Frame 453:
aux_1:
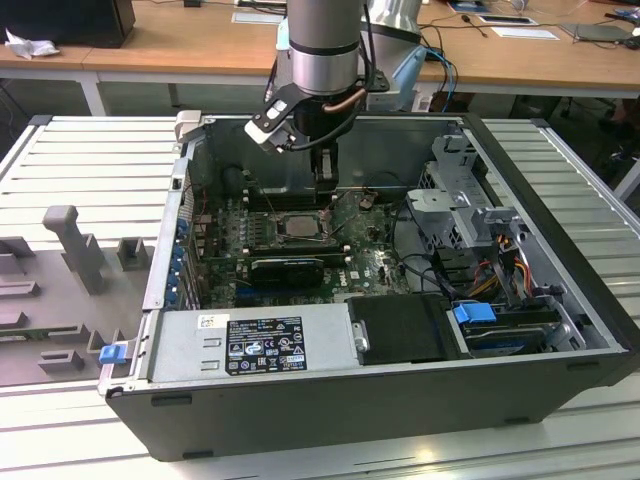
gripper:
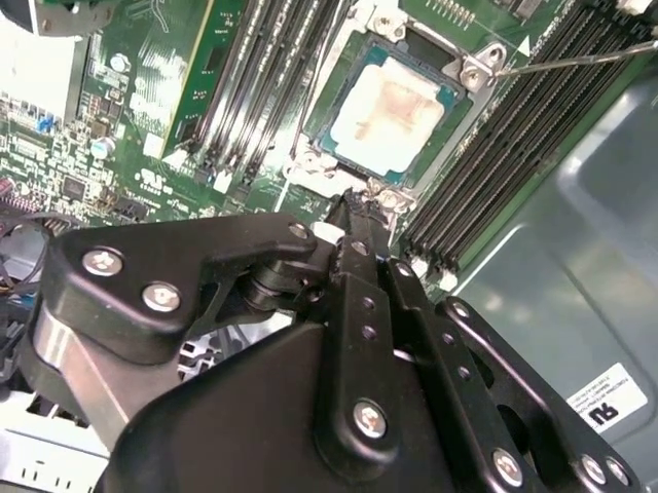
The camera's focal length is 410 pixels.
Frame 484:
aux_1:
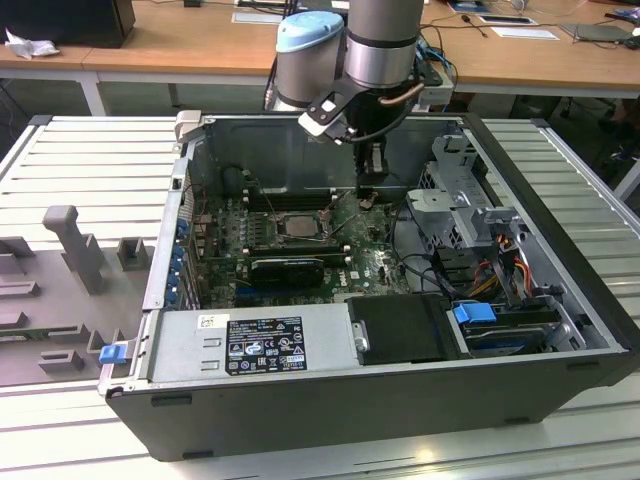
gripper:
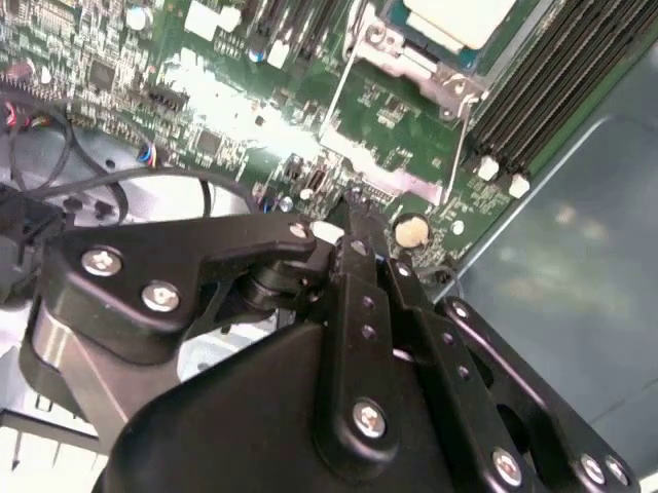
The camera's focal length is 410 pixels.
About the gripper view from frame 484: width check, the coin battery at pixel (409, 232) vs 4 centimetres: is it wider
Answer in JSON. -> {"value": false}
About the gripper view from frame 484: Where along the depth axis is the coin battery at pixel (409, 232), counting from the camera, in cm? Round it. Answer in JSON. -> {"value_cm": 24}
